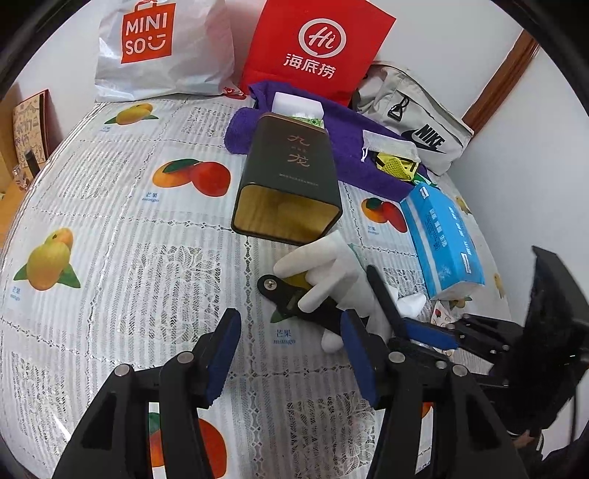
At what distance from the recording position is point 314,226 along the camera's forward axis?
0.187 m

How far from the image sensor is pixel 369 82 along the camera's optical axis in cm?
36.2

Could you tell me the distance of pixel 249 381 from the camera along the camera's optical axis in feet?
0.454

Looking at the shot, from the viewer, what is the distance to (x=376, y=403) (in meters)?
0.062

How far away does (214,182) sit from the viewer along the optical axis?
213 mm

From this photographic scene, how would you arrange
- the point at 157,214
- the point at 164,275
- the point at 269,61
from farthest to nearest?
the point at 269,61 > the point at 157,214 > the point at 164,275

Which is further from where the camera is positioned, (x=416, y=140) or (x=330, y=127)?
(x=416, y=140)

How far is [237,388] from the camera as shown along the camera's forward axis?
0.133 metres

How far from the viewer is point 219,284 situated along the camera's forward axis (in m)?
0.167

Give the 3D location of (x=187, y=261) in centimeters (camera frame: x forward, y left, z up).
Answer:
(16.6, 8.2, -0.4)

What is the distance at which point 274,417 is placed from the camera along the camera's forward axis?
130 mm

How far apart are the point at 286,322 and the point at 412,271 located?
0.595ft

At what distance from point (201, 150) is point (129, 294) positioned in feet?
0.589

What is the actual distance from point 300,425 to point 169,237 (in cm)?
18.0

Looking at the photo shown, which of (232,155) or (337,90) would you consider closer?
(232,155)

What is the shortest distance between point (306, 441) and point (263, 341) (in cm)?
8.7

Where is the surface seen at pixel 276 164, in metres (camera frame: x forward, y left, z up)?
(0.162, 0.011, 0.070)

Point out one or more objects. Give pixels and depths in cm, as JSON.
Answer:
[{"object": "dark tin", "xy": [291, 184], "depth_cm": 15.6}, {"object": "tablecloth", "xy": [110, 236], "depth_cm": 14.8}]
